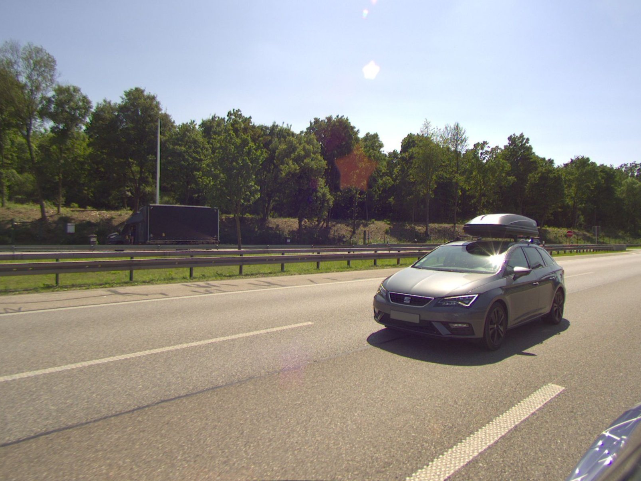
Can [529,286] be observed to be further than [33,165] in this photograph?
No

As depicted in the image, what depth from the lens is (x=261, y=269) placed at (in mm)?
17661

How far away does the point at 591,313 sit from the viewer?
27.0ft

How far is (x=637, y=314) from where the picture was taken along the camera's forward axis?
327 inches

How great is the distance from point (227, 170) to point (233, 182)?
185cm

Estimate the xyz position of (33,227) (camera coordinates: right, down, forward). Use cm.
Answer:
(-2899, -122, 3829)

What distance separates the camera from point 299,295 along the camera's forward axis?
9.73 m

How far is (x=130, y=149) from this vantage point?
41872 millimetres

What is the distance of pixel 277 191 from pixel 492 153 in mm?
37059

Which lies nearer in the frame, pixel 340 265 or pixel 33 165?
pixel 340 265

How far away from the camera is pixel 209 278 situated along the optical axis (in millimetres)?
13057

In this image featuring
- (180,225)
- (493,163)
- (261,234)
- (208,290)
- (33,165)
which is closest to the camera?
(208,290)

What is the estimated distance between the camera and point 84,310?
7420mm

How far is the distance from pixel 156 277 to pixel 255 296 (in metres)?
6.45

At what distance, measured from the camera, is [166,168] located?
41490mm

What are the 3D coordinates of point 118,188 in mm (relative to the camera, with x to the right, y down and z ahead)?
(-26731, -6609, 50995)

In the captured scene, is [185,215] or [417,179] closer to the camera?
[185,215]

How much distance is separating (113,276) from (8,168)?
46.1m

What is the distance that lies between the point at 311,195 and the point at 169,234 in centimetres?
1724

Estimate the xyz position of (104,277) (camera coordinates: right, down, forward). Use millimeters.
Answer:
(-7532, 1235, 13430)

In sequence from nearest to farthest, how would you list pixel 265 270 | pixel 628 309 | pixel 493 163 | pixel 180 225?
pixel 628 309 → pixel 265 270 → pixel 180 225 → pixel 493 163

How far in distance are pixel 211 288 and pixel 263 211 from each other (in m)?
46.0

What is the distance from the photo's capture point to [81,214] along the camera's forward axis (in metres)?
43.1
